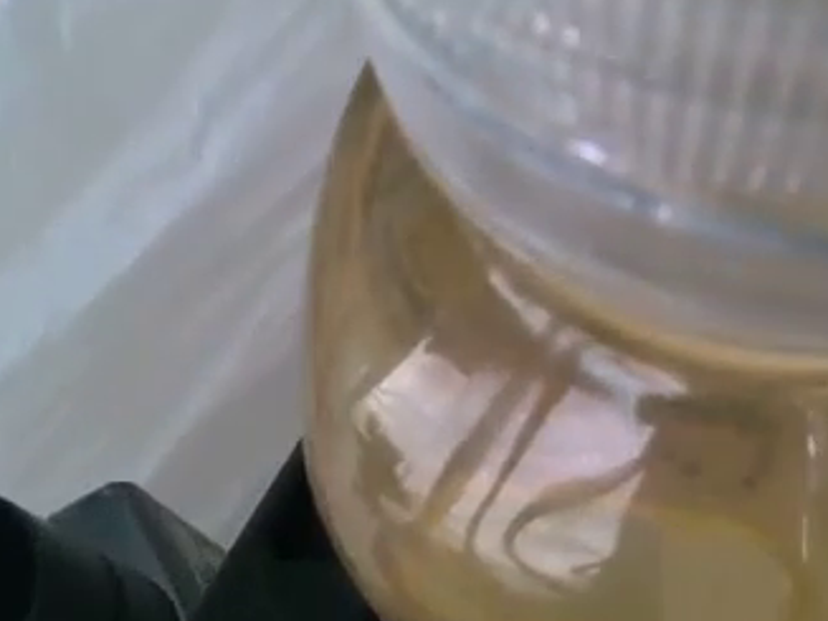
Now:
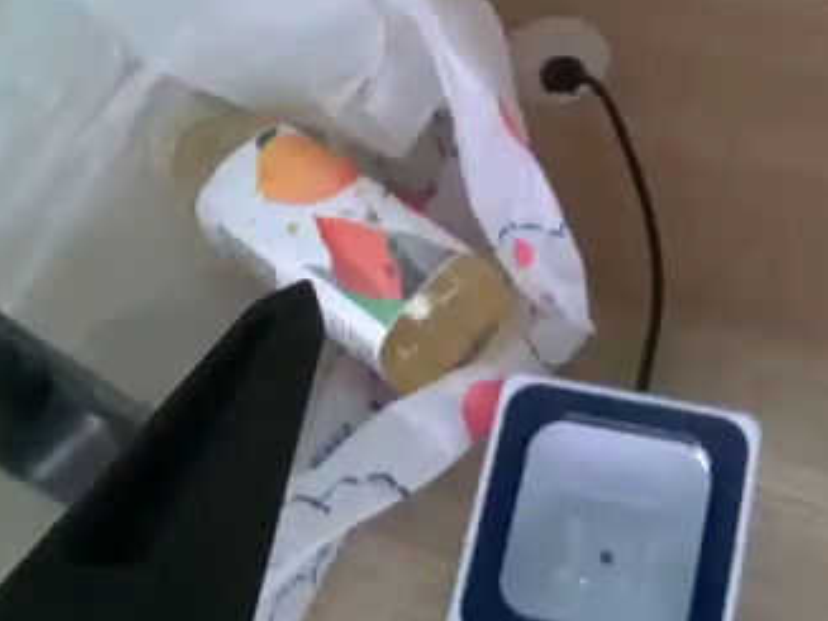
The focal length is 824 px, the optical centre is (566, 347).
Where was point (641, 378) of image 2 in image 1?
out of view
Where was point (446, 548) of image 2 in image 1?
out of view
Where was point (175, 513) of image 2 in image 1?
on the gripper
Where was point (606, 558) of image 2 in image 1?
out of view
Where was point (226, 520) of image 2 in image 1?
on the gripper
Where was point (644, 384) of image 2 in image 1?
out of view
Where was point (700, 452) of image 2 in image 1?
out of view
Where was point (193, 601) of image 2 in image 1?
on the gripper
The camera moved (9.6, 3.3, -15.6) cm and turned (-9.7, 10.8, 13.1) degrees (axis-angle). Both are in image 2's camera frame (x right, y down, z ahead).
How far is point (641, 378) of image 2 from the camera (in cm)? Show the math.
Match in image 1: out of view, so can't triangulate
Estimated depth: about 35.9 cm
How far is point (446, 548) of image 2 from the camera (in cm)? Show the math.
Match in image 1: out of view, so can't triangulate
Estimated depth: about 33.5 cm
